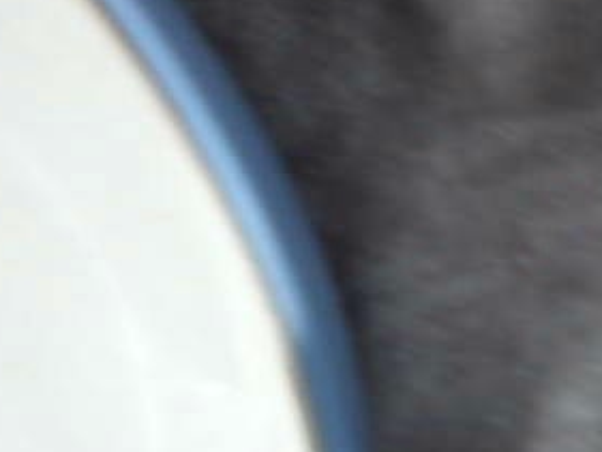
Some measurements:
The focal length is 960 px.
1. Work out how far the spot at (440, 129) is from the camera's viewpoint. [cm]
11.4 cm
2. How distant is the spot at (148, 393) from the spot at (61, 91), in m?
0.046 m
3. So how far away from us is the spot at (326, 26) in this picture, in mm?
118 mm
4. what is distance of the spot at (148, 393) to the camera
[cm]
14.4 cm
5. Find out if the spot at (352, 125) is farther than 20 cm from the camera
nope
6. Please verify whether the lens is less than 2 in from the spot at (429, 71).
nope
